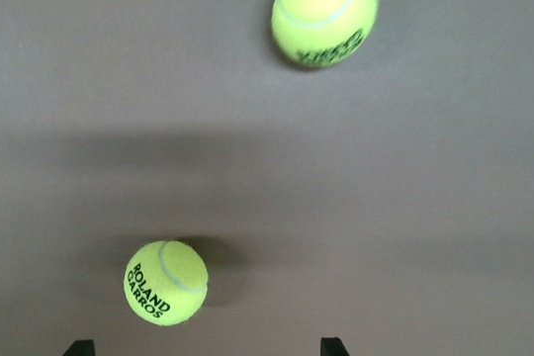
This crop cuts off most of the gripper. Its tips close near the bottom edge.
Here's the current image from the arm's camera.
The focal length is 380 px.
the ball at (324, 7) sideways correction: 0.067 m to the right
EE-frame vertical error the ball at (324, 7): 0.172 m up
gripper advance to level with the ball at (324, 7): 0.086 m
